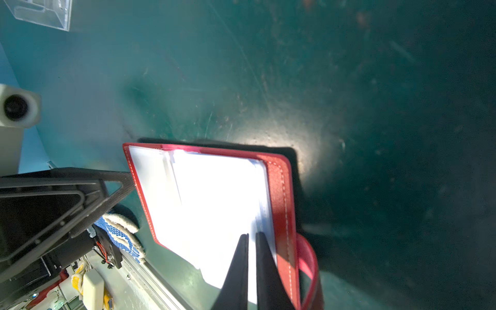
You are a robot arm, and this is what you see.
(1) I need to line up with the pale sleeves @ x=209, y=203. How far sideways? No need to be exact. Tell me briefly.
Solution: Estimate: 0.03 m to the left.
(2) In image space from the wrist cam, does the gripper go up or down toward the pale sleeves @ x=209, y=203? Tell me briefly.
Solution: That's a move up.
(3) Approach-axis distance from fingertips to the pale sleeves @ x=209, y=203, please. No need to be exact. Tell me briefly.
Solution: 0.02 m along the approach axis.
